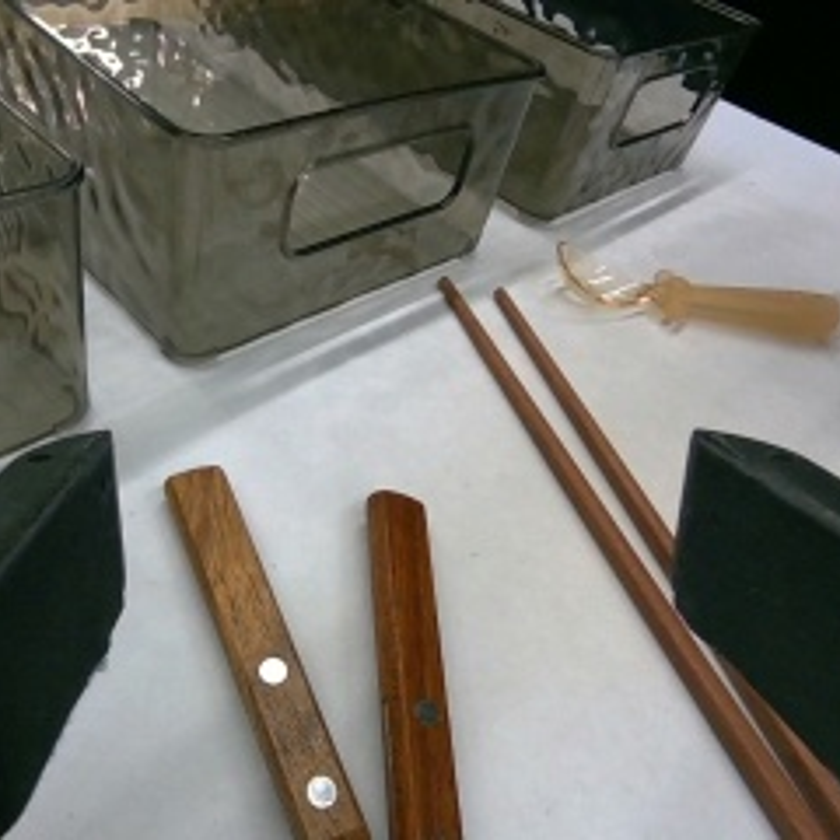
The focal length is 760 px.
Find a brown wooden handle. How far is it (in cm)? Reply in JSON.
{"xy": [407, 642], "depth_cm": 17.1}
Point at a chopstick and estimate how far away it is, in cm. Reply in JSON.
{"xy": [698, 677], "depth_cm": 18.7}
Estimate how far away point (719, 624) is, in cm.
8.6
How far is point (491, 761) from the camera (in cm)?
16.7
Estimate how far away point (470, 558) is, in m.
0.205
